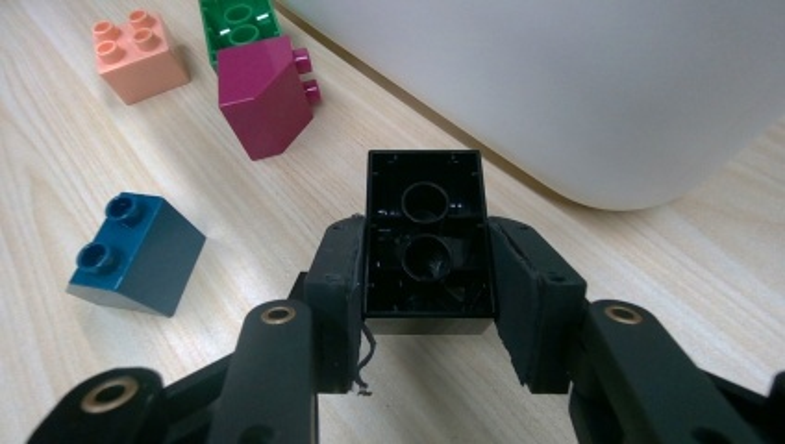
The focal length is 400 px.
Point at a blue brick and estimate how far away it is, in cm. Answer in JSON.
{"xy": [137, 259], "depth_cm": 12.0}
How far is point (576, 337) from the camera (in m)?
0.072
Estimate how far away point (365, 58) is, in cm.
16.9
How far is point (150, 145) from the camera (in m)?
0.176
